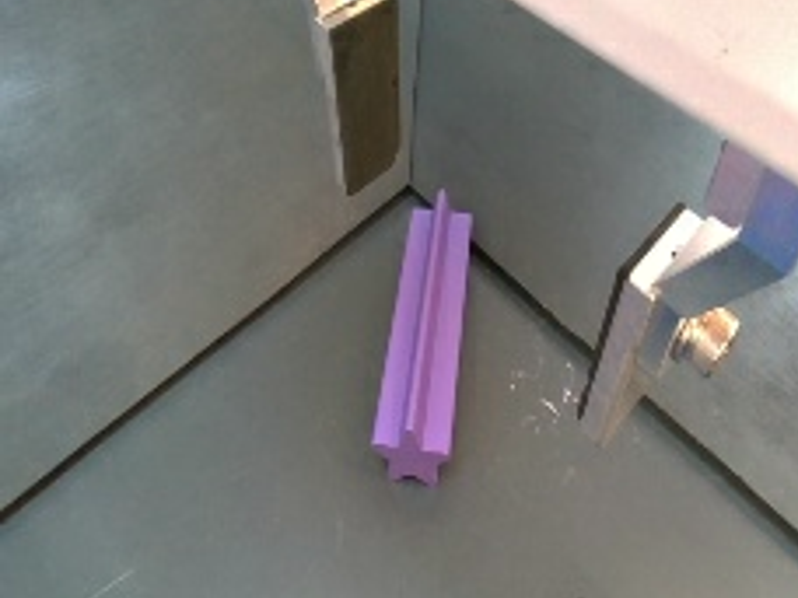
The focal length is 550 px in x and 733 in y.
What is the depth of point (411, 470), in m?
0.309
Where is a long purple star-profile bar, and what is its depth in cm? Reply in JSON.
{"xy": [414, 417], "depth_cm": 29.2}
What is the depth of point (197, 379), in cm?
35.2
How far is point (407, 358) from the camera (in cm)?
32.5
